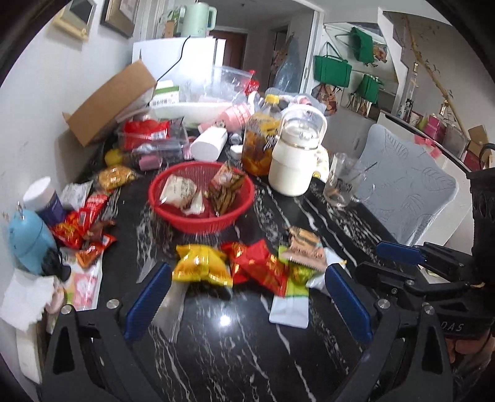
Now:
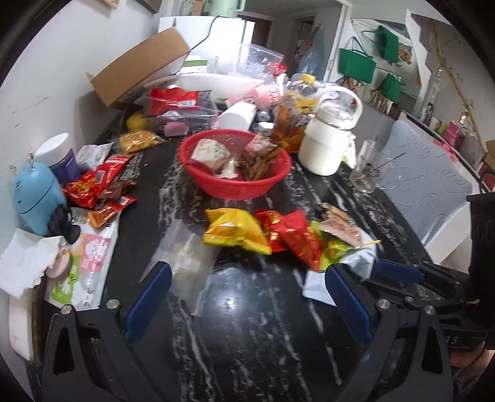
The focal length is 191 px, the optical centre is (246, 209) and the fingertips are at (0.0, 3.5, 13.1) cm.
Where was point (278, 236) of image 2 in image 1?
[240, 268]
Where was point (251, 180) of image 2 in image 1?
[219, 212]
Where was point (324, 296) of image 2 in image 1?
[292, 318]
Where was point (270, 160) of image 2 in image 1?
[236, 191]
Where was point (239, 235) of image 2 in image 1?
[204, 271]
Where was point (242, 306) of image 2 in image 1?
[212, 332]
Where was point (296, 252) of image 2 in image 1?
[260, 281]
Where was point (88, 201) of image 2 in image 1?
[75, 243]
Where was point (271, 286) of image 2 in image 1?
[239, 313]
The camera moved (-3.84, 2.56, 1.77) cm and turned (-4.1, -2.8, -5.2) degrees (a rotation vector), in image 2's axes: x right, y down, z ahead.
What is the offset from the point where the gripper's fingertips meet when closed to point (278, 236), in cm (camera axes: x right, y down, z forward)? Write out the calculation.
Match in image 1: (240, 268)
Lens distortion: small
Corrected for the turn = (240, 268) rotated by (4.1, 2.8, 5.2) degrees = (245, 253)
Parallax in x = 245 - 278 = -33 px
Pixels from centre = 245 - 246 = -1 px
Depth = (focal length · move right - pixels from centre · move ahead) / parallax = (191 · (-3.84) - (-1) · 1.77) / (-33) = (-733.44 - (-1.77)) / (-33) = -731.67 / (-33) = 22.2 cm
Right of the camera = (x - centre x) · depth / focal length = (278 - 246) · 22.2 / 191 = 3.7 cm
Down from the camera = (y - centre y) · depth / focal length = (236 - 209) · 22.2 / 191 = 3.1 cm
Offset = (right, down, depth) - fingertips = (3.7, 3.1, 22.2) - (0.0, 3.5, 13.1) = (3.7, -0.4, 9.1) cm
Between the fingers? no
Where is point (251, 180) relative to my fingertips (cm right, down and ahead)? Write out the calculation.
Match in image 1: (219, 212)
Lens distortion: small
Corrected for the turn = (219, 212) rotated by (4.1, 2.8, 5.2) degrees = (229, 196)
Parallax in x = 229 - 251 = -22 px
Pixels from centre = 229 - 246 = -17 px
Depth = (focal length · move right - pixels from centre · move ahead) / parallax = (191 · (-3.84) - (-17) · 1.77) / (-22) = (-733.44 - (-30.09)) / (-22) = -703.35 / (-22) = 32.0 cm
Right of the camera = (x - centre x) · depth / focal length = (251 - 246) · 32.0 / 191 = 0.8 cm
Down from the camera = (y - centre y) · depth / focal length = (180 - 209) · 32.0 / 191 = -4.9 cm
Offset = (right, down, depth) - fingertips = (0.8, -4.9, 32.0) - (0.0, 3.5, 13.1) = (0.8, -8.4, 18.9) cm
Between the fingers? no
